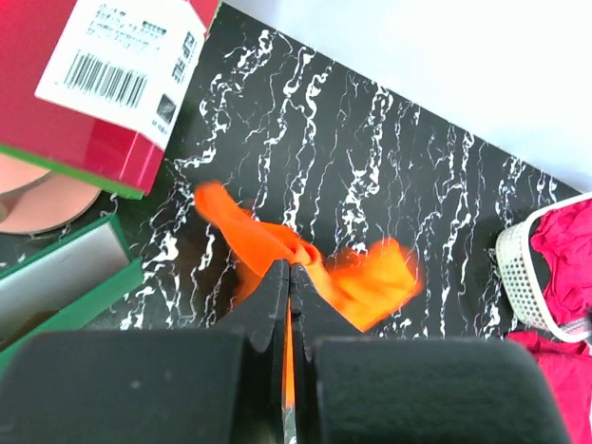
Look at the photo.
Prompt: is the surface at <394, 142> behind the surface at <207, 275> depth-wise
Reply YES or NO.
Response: YES

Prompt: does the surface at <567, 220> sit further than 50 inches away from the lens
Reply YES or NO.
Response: NO

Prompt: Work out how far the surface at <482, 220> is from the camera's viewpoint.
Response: 28.9 inches

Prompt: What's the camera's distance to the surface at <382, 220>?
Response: 25.5 inches

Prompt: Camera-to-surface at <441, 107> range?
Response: 28.5 inches

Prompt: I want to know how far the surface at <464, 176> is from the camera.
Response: 29.1 inches

